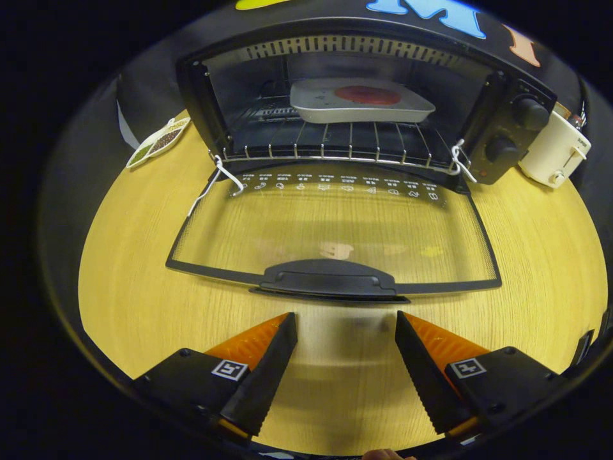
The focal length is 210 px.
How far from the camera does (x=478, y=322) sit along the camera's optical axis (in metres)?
0.108

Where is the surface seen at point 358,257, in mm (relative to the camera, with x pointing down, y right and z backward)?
(26, 42, -163)

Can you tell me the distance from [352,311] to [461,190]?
18.7 cm

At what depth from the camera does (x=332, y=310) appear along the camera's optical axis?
0.147 m

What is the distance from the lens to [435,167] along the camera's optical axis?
0.545 feet

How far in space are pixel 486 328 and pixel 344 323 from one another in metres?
0.125

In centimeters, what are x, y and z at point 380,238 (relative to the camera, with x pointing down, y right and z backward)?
(0.9, 6.3, -16.9)

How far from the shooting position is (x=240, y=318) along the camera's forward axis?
0.151 meters

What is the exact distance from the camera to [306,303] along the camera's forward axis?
0.154 metres

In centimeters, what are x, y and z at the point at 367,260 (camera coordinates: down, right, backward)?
(2.9, 4.9, -16.0)

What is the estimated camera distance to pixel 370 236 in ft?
0.565

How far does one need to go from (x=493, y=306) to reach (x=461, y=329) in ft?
0.138

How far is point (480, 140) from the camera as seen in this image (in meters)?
0.123

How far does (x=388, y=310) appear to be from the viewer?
13.9 cm

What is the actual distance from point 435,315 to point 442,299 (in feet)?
0.058

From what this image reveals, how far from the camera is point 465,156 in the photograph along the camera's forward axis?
0.477 feet
